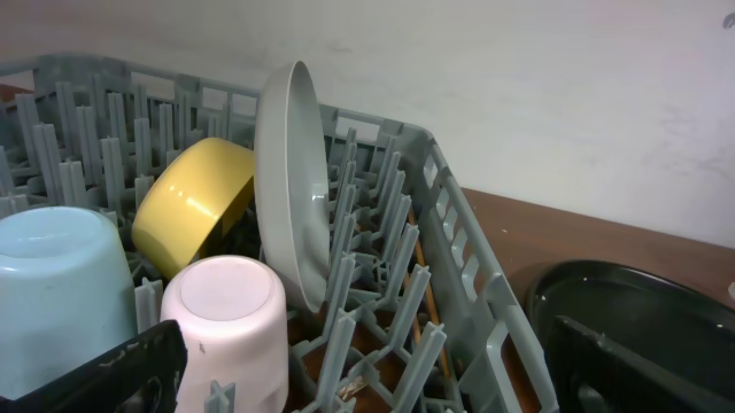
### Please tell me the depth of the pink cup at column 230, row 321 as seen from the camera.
Around 17.2 cm

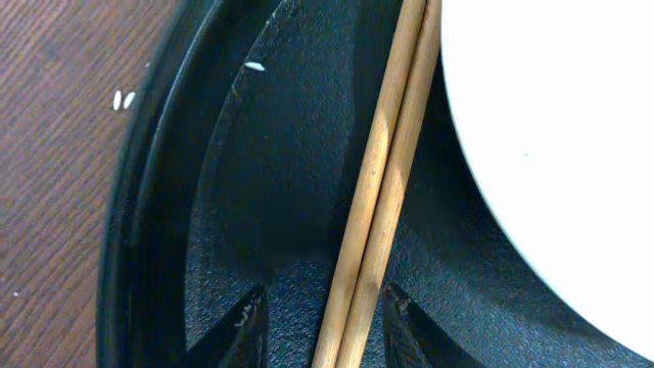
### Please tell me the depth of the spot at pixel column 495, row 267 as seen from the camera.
Around 10.6 cm

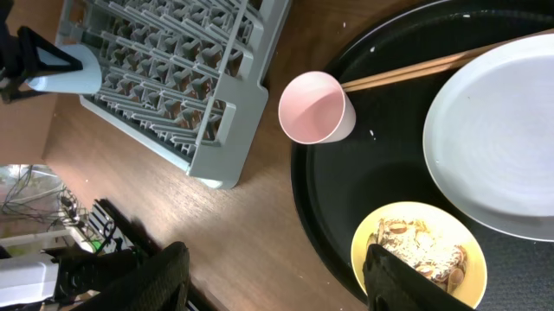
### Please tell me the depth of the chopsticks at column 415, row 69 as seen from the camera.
Around 32.1 cm

